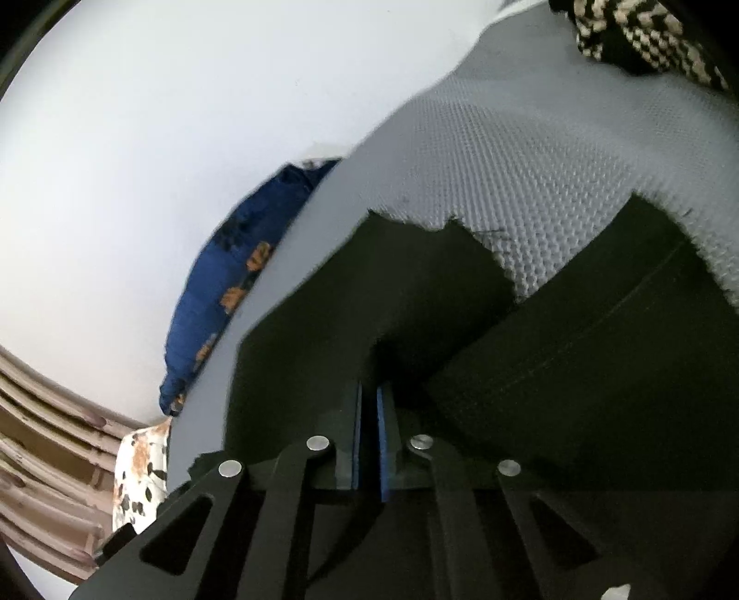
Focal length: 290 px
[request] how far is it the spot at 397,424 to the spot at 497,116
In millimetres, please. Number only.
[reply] 247
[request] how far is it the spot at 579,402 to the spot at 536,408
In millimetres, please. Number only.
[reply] 18
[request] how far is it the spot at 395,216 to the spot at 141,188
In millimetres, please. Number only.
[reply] 526
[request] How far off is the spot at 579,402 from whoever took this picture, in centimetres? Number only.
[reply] 8.1
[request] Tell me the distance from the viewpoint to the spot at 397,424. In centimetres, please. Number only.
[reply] 8.7
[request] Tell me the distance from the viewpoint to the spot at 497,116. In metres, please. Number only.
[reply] 0.182
